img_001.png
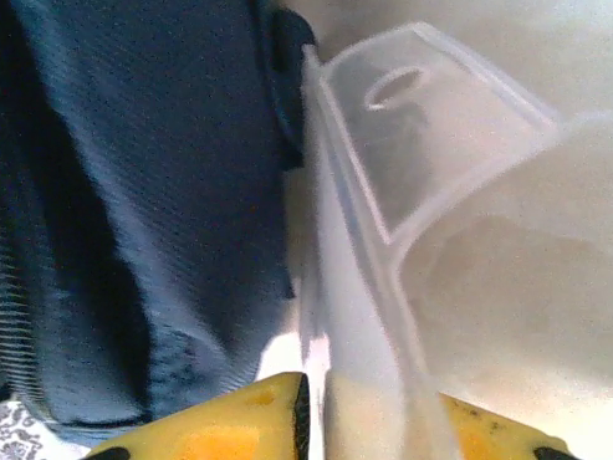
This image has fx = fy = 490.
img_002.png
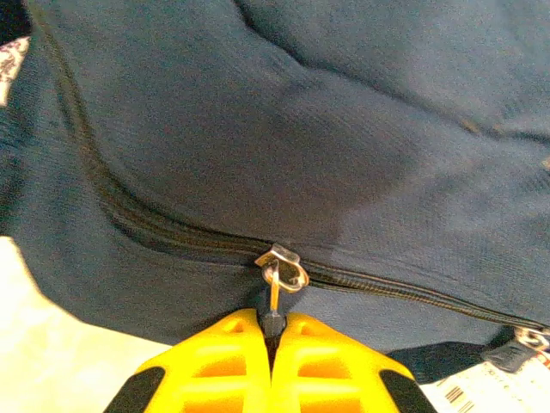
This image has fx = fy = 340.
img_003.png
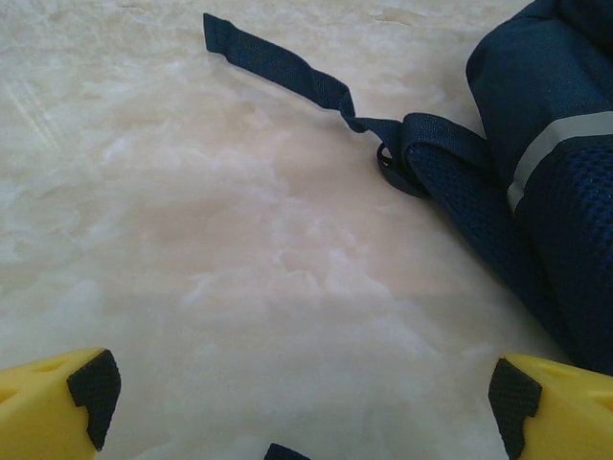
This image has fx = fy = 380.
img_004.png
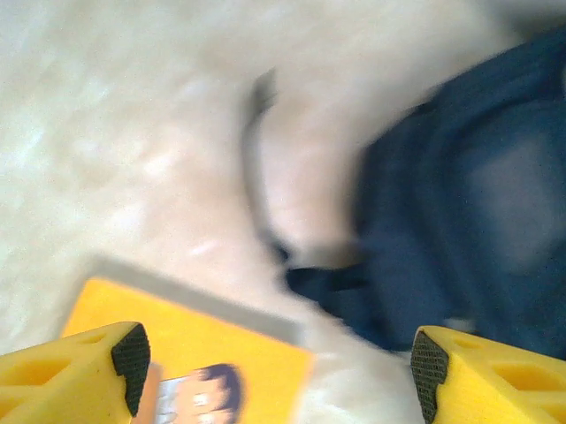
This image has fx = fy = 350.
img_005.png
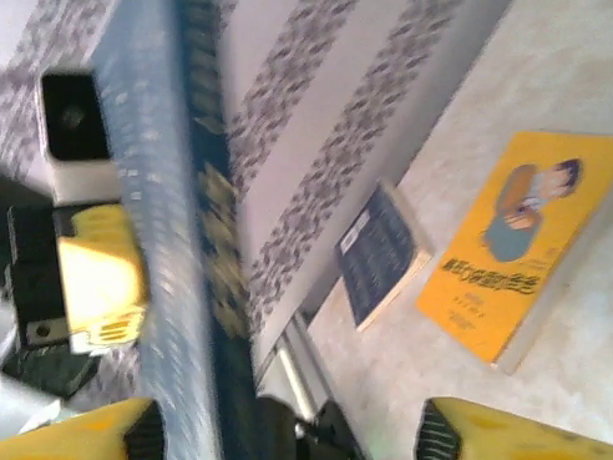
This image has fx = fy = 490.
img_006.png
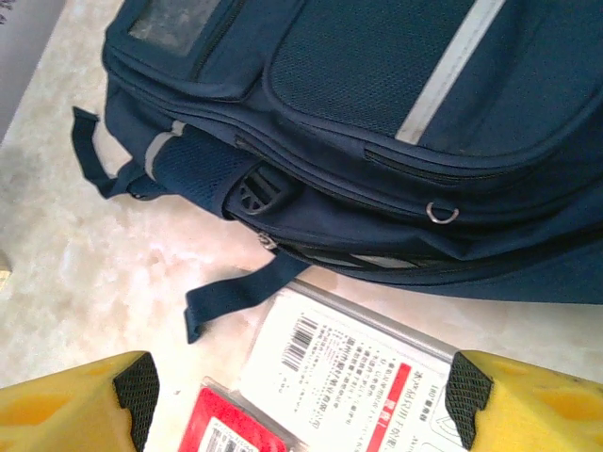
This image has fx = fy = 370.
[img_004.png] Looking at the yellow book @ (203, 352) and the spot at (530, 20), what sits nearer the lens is the yellow book @ (203, 352).
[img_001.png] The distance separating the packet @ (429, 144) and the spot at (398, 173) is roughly 1.0 cm.
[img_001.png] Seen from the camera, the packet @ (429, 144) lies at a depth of 10.7 cm.
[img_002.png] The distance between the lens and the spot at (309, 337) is 7.7 cm.
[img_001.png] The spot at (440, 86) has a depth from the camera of 10.2 cm.
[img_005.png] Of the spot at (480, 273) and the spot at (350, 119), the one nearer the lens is the spot at (480, 273).
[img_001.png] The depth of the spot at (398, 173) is 11.3 cm.
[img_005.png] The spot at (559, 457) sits 7.1 cm from the camera.
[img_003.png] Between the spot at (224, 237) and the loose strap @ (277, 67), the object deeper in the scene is the loose strap @ (277, 67).
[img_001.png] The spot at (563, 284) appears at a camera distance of 9.2 cm.
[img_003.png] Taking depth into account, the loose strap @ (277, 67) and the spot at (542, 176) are 16.8 cm apart.
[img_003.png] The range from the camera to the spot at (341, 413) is 13.5 cm.
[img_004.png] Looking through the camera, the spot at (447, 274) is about 21.7 cm away.
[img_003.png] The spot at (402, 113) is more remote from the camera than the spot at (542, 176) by 9.8 cm.
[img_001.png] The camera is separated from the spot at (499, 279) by 10.3 cm.
